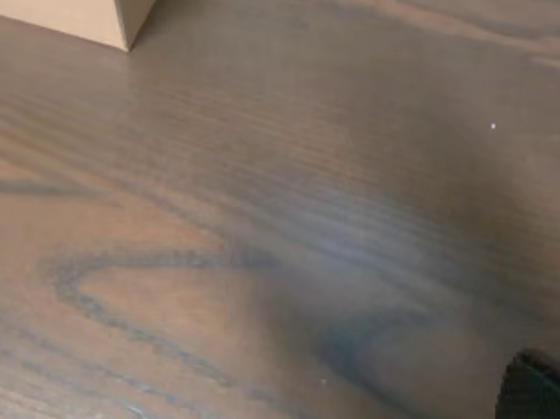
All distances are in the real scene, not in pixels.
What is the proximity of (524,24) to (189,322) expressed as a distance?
0.28 meters

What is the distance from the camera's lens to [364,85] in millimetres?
354

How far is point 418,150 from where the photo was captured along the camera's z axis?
33.9cm

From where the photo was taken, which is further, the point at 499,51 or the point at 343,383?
the point at 499,51

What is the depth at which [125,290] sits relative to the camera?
0.940 ft

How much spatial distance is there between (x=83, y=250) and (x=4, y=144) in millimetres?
81

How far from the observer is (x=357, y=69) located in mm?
359

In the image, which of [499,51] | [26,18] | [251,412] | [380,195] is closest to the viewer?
[251,412]

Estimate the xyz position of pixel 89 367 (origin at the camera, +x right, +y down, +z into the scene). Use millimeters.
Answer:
(-90, 74, 270)

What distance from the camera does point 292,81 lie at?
0.35 metres

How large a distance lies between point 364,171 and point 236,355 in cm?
12.3

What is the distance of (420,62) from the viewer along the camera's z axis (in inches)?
14.38

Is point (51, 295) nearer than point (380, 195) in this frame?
Yes

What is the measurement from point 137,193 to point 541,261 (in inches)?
8.40

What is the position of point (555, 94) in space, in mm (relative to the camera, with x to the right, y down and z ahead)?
(164, -70, 365)

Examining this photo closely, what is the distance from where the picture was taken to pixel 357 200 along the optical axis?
321 millimetres

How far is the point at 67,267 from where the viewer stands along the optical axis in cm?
28.8

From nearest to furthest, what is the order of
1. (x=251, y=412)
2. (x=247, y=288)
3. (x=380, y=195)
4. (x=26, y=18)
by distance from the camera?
(x=251, y=412)
(x=247, y=288)
(x=380, y=195)
(x=26, y=18)

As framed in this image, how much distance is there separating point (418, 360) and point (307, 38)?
0.656 ft

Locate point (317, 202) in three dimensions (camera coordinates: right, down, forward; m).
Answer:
(0.019, -0.004, 0.318)

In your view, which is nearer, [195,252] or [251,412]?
[251,412]

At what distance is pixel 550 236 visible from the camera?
0.32 meters

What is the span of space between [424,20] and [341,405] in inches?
9.60
